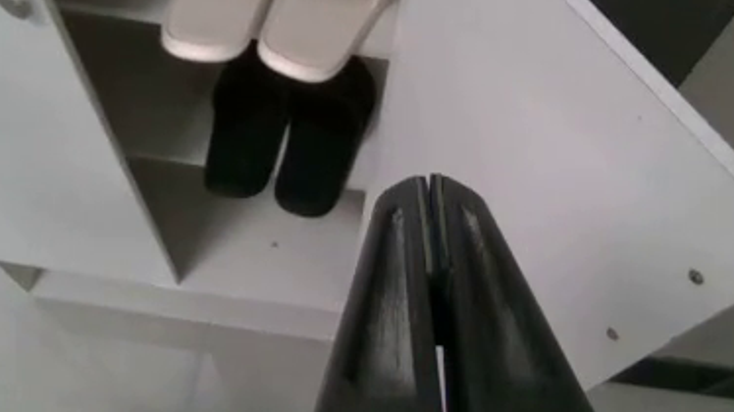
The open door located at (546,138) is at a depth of 368 millimetres.
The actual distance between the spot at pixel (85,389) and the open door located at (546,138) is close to 925 millimetres.
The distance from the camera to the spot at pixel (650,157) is 299 millimetres.
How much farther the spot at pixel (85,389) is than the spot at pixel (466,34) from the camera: 622 millimetres.
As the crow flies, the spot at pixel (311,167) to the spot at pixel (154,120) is 213 millimetres.
